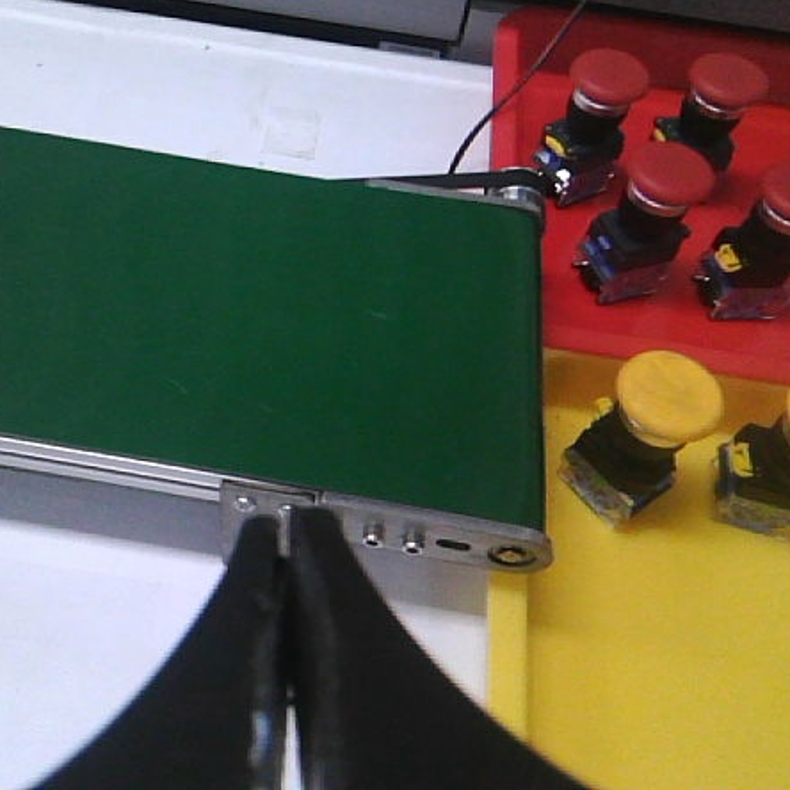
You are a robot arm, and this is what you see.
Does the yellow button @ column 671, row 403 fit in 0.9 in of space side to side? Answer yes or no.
No.

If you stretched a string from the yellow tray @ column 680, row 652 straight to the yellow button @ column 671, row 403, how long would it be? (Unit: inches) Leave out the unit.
3.9

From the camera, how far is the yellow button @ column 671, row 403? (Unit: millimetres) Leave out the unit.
314

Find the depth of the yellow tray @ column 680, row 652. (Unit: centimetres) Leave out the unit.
33.5

